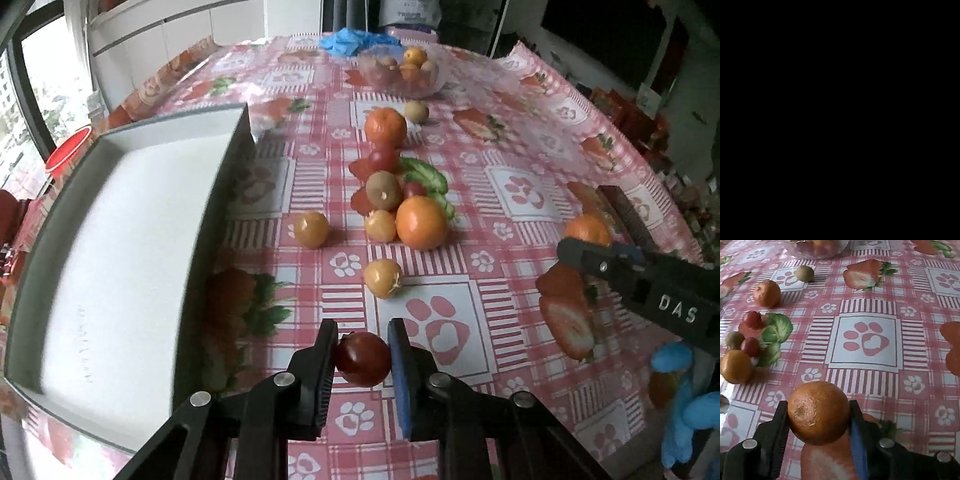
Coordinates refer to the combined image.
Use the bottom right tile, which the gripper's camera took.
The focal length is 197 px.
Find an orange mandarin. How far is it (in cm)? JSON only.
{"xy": [819, 412], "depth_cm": 9.6}
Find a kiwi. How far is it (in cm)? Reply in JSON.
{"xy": [804, 273], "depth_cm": 26.3}
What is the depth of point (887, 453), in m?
0.07
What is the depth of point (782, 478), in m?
0.14
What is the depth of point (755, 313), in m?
0.23
